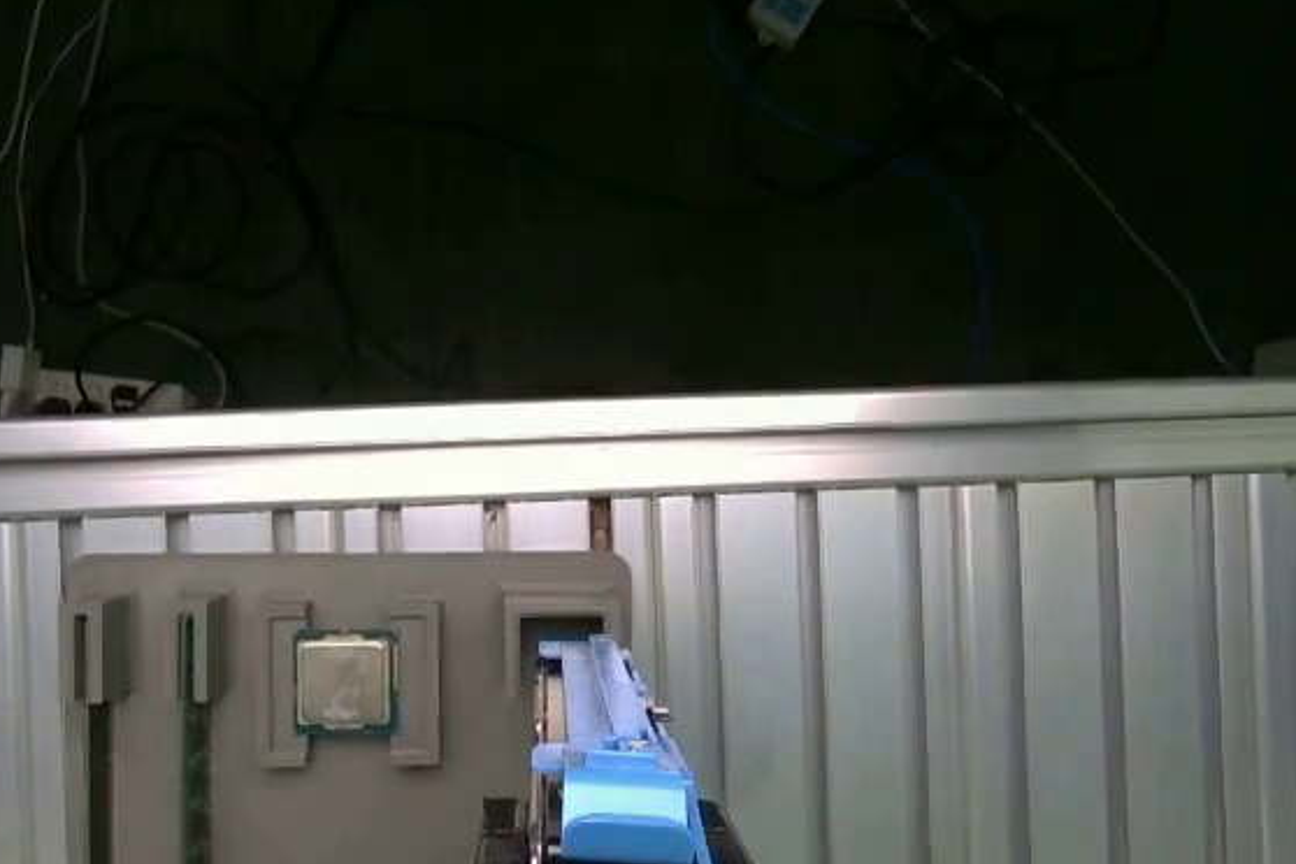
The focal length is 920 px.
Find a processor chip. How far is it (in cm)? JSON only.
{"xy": [342, 670], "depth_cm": 32.6}
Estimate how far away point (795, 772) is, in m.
0.354
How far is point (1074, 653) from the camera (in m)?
0.360
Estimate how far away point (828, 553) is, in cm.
35.5
